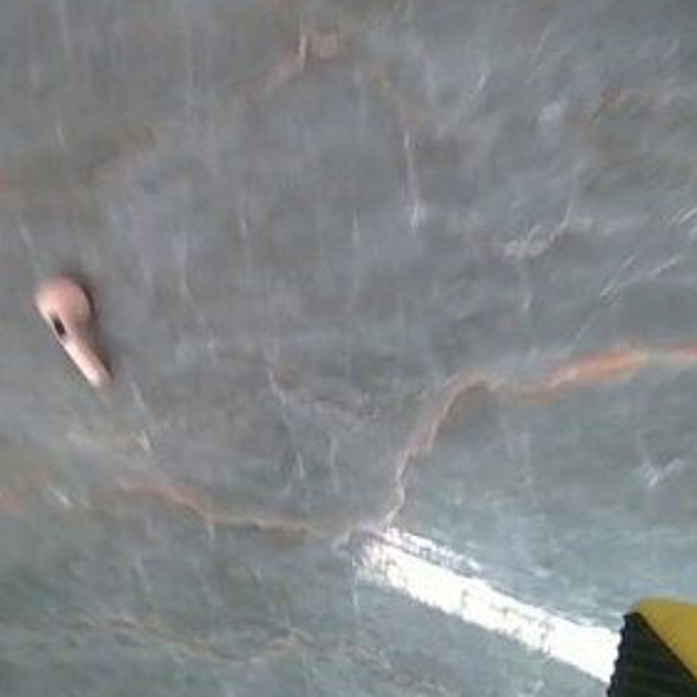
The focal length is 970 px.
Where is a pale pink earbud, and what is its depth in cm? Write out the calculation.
Pixel: (65, 306)
Edges: (49, 280), (108, 372)
Apparent span = √((108 − 49)² + (372 − 280)²) = 109 px
Physical span ≈ 3.3 cm
Distance from the camera = focal length × physical span / apparent span = 970 × 3.3 / 109 = 29.4 cm
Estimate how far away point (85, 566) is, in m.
0.30
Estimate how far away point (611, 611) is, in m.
0.21
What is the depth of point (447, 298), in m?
0.23
